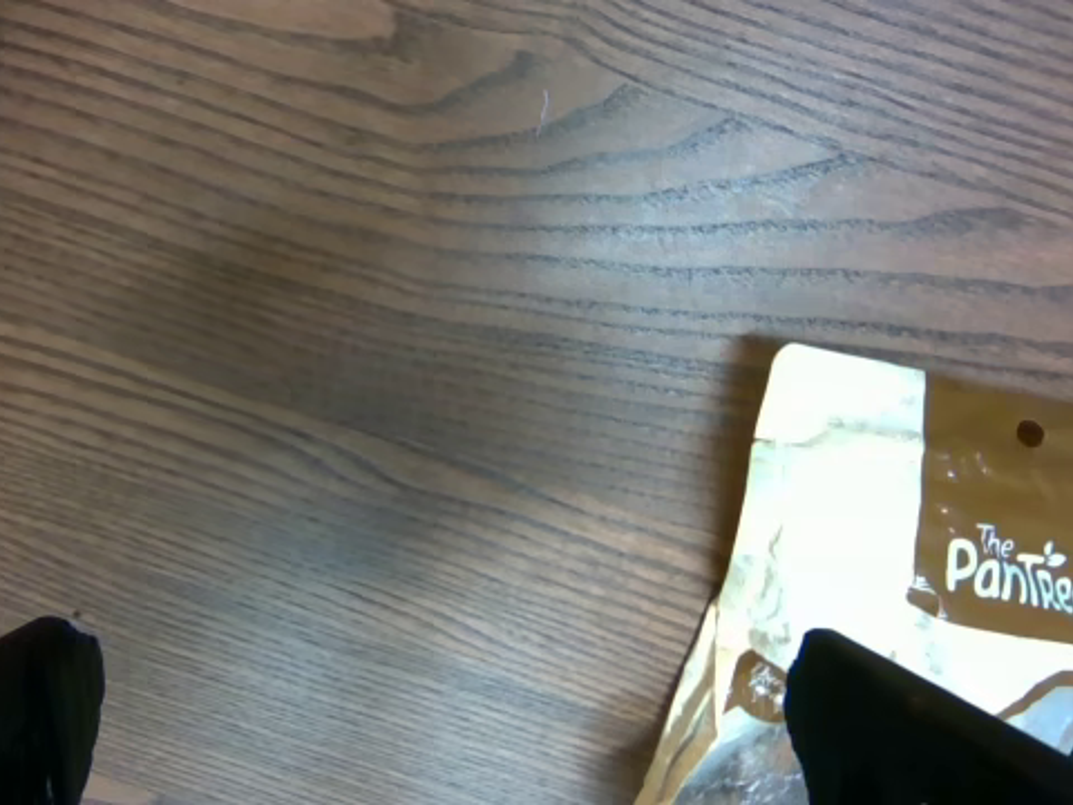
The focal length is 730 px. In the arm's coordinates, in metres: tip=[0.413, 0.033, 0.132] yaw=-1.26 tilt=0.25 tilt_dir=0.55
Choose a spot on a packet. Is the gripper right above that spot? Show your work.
Packet: at (942, 540)
Where the gripper would land: (461, 417)
Offset right in the picture ≈ 0.130 m
Offset up in the picture ≈ -0.021 m
Picture right, in the arm's axes = (cos(yaw), sin(yaw)) = (cos(-1.26), sin(-1.26)) = (0.306, -0.952)
Picture up, in the arm's axes = (-sin(yaw), cos(yaw)) = (0.952, 0.306)
Move = offset right · picture right + offset up · picture up = 0.130 · (0.306, -0.952) + (-0.021) · (0.952, 0.306) = (0.020, -0.130) m
Goal = tip + move = (0.413, 0.033) + (0.020, -0.130) = (0.433, -0.097) m
Length of the move = √(0.020² + (-0.130)²) = 0.132 m
Lined up (within 0.02 m)? 0.132 ≥ 0.02, so no
